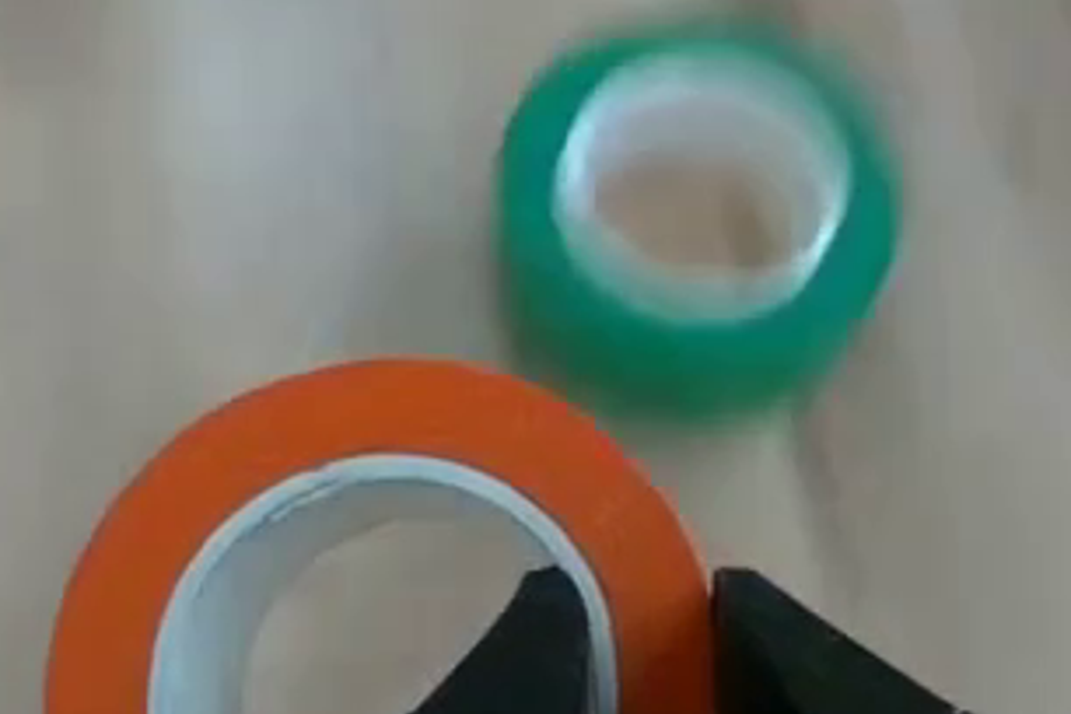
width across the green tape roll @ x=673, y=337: 6.0 cm.
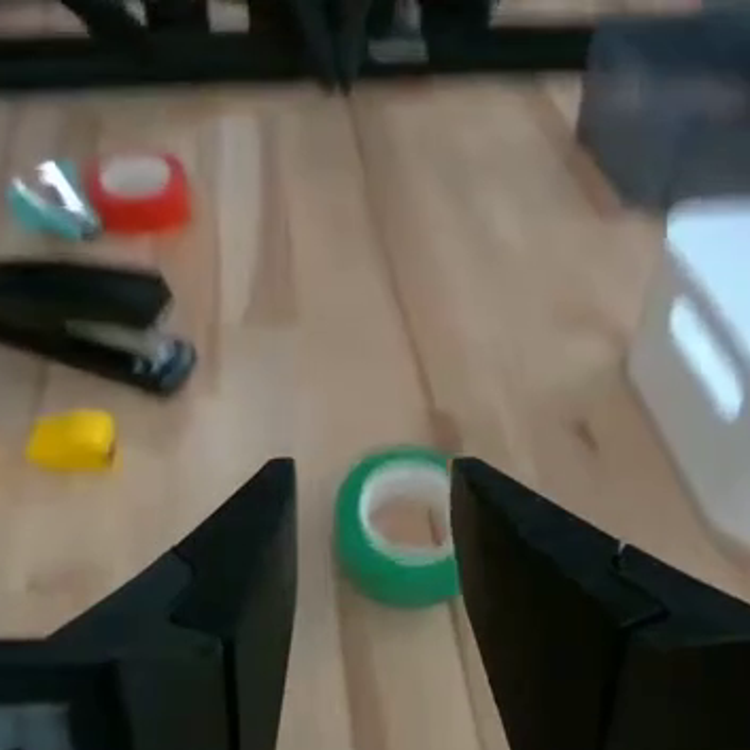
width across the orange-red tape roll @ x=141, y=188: 5.9 cm.
